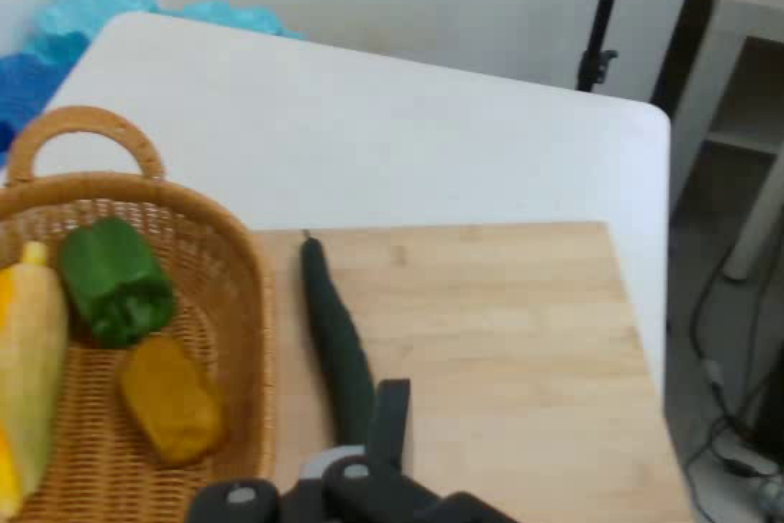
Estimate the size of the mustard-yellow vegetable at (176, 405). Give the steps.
Physical span ≈ 8.8 cm
Edges: (137, 346), (207, 452)
Apparent span = sqrt((207 - 137)^2 + (452 - 346)^2) = 127 px
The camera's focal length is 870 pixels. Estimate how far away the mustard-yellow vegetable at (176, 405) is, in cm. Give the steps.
Distance from the camera = focal length * physical span / apparent span = 870 * 8.8 / 127 = 60.3 cm
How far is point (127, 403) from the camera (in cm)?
56.6
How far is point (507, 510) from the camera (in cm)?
59.1
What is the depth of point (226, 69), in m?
0.887
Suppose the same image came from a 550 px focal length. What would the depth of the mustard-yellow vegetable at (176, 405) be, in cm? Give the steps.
Distance from the camera = focal length * physical span / apparent span = 550 * 8.8 / 127 = 38.1 cm
